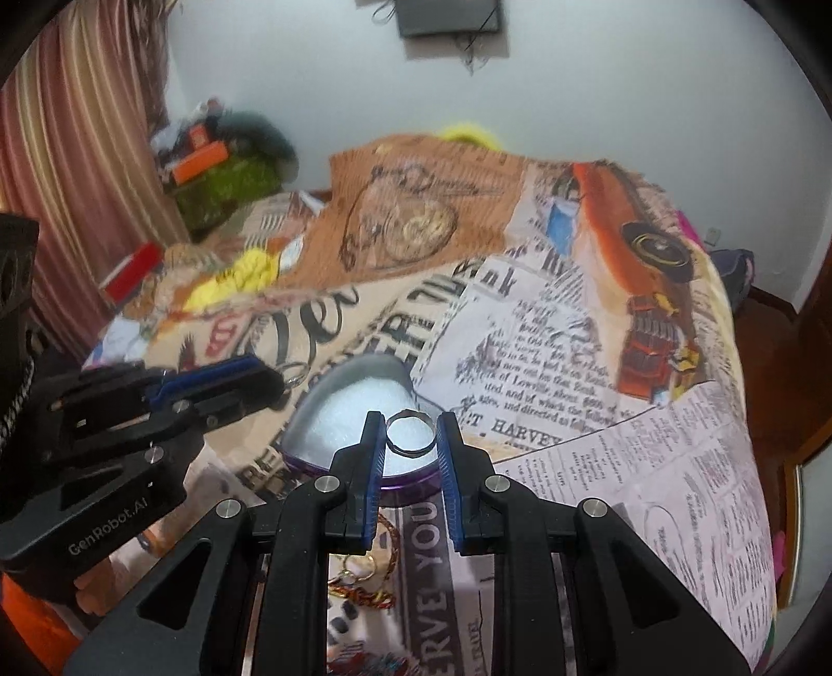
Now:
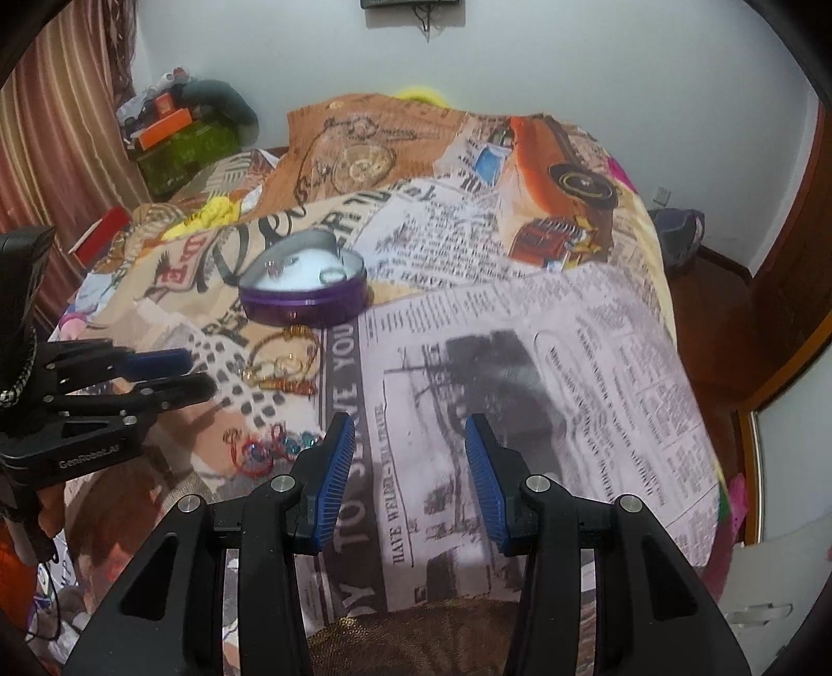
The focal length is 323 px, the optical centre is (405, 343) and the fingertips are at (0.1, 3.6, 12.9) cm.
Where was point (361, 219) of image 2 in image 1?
[434, 327]
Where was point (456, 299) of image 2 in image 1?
[562, 464]
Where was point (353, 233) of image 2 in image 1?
[425, 348]
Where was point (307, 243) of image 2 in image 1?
[369, 370]
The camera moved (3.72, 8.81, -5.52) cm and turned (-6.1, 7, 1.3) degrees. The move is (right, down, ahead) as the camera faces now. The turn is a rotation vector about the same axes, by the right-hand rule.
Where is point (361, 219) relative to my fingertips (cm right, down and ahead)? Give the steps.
In image 1: (434, 327)
Lens distortion: too large to triangulate
Depth ≈ 31.6 cm
Right of the camera ≈ -4.5 cm
Down from the camera ≈ -12.9 cm
Offset = (right, down, depth) − fingertips = (-4.5, -12.9, 31.6) − (0.1, 3.6, 12.9) = (-4.6, -16.5, 18.7) cm
Would the fingertips close on that exact spot? no
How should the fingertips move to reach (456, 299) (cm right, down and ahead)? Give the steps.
In image 1: (562, 464)
Lens distortion: too large to triangulate
Depth ≈ 24.6 cm
Right of the camera ≈ 4.0 cm
Down from the camera ≈ -3.5 cm
Offset = (right, down, depth) − fingertips = (4.0, -3.5, 24.6) − (0.1, 3.6, 12.9) = (3.9, -7.1, 11.7) cm
Would the fingertips close on that exact spot? no
